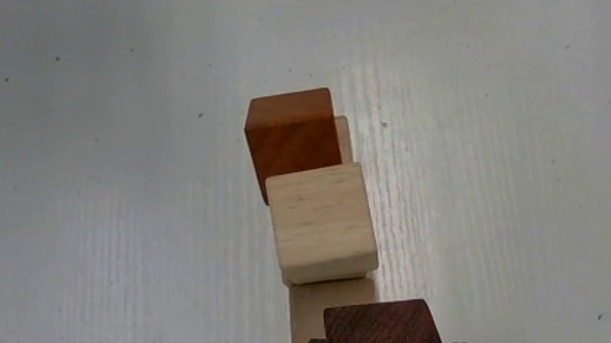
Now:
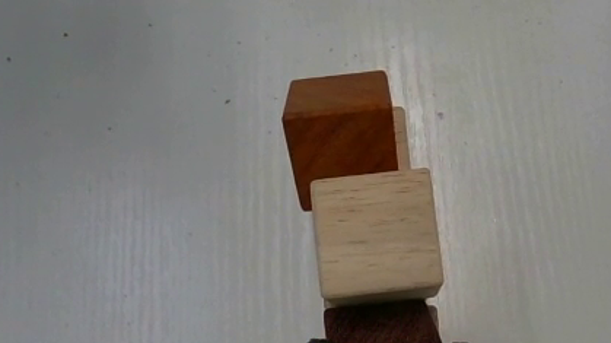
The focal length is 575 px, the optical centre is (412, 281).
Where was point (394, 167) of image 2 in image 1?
[337, 163]
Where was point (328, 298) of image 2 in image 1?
[284, 271]
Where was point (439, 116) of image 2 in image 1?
[383, 125]
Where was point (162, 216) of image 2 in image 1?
[144, 214]
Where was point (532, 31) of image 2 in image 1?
[463, 53]
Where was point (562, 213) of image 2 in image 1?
[490, 207]
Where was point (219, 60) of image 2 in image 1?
[193, 79]
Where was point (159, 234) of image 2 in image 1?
[141, 229]
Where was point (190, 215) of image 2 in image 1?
[168, 213]
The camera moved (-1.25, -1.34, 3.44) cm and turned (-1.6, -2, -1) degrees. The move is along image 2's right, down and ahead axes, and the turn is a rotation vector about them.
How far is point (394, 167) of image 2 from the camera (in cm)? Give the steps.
Same point in image 1: (337, 163)
Lens distortion: small
Without the rotation = (337, 163) rotated by (1.6, 2, 1) degrees = (359, 146)
Parallax in x = 359 − 394 = -35 px
Pixels from centre = 359 − 412 = -53 px
Depth = (focal length × move right − pixels from centre × move ahead) ÷ parallax = (575 × (-1.25) − (-53) × 3.44) ÷ (-35) = (-718.75 − (-182.32)) ÷ (-35) = -536.43 ÷ (-35) = 15.3 cm
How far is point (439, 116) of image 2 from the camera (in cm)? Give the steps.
Same point in image 1: (383, 125)
Lens distortion: small
Without the rotation = (383, 125) rotated by (1.6, 2, 1) degrees = (406, 107)
Parallax in x = 406 − 439 = -33 px
Pixels from centre = 406 − 412 = -6 px
Depth = (focal length × move right − pixels from centre × move ahead) ÷ parallax = (575 × (-1.25) − (-6) × 3.44) ÷ (-33) = (-718.75 − (-20.64)) ÷ (-33) = -698.11 ÷ (-33) = 21.2 cm
